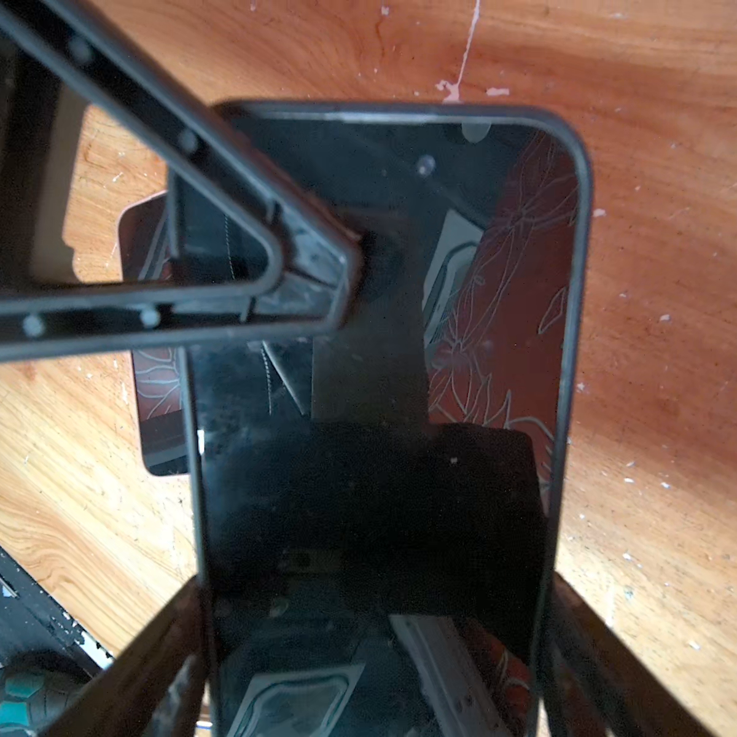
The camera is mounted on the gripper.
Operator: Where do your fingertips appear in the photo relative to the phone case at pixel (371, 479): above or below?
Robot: below
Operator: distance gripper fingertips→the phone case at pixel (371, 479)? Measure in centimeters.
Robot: 3.2 cm
